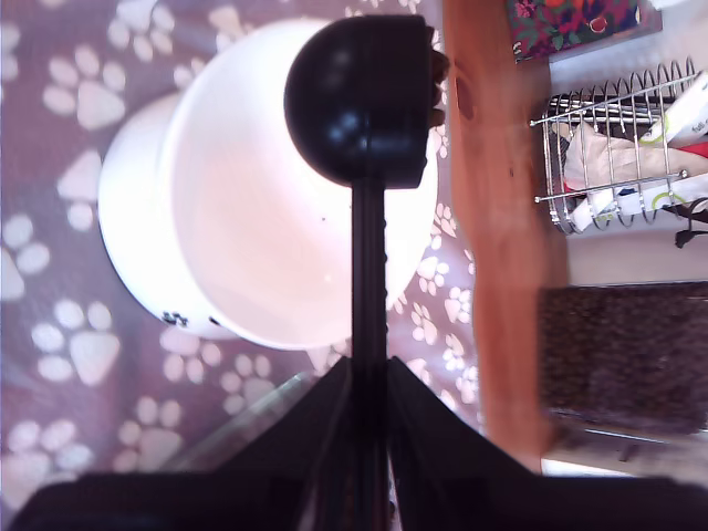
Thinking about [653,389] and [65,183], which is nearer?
[65,183]

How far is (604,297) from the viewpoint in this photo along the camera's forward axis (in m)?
0.499

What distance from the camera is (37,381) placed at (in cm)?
18.6

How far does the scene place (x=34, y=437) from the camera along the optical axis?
184mm

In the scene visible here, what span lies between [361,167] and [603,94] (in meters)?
0.501

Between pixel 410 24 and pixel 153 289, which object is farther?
pixel 153 289

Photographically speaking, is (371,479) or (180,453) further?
(180,453)

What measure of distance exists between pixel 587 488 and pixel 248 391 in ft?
0.719

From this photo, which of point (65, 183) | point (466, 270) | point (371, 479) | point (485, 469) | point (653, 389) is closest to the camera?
point (485, 469)

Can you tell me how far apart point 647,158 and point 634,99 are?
0.067 metres

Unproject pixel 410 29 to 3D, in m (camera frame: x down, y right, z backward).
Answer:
(-0.059, 0.012, -0.124)

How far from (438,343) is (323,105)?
0.287 m

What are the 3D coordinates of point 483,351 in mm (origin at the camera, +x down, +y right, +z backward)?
(74, 110, -450)

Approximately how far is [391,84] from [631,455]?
51.1cm

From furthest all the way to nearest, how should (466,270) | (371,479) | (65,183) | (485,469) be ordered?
1. (466,270)
2. (65,183)
3. (371,479)
4. (485,469)

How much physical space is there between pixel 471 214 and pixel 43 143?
338mm

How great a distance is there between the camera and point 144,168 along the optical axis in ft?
0.641

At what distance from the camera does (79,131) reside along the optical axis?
20.2 cm

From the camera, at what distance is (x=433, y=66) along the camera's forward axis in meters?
0.129

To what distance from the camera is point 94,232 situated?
20.5 cm

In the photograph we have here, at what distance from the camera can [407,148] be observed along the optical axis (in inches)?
4.92

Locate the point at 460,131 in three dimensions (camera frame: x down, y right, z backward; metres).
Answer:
(-0.121, 0.087, -0.441)

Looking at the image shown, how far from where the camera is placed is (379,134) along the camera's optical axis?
0.123 metres
